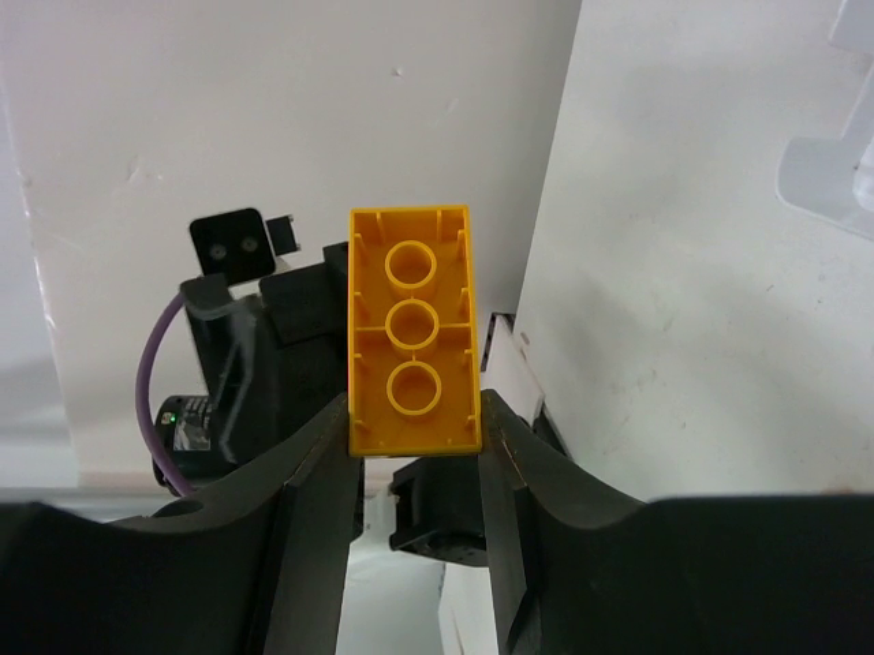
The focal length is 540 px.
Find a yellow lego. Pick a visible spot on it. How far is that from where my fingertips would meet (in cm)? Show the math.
Where the fingertips would meet: at (420, 401), depth ≈ 14.9 cm
Yellow lego: at (414, 365), depth ≈ 12.4 cm
Ahead = object depth - fingertip depth = 12.4 - 14.9 = -2.5 cm
Right of the fingertips ≈ -0.1 cm
Down from the fingertips ≈ -1.2 cm
Straight-line distance = √(ahead² + right² + down²) = √((-2.5)² + (-0.1)² + (-1.2)²) = 2.8 cm
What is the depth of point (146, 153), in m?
0.547
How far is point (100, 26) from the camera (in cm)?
49.9
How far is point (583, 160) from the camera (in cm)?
47.8
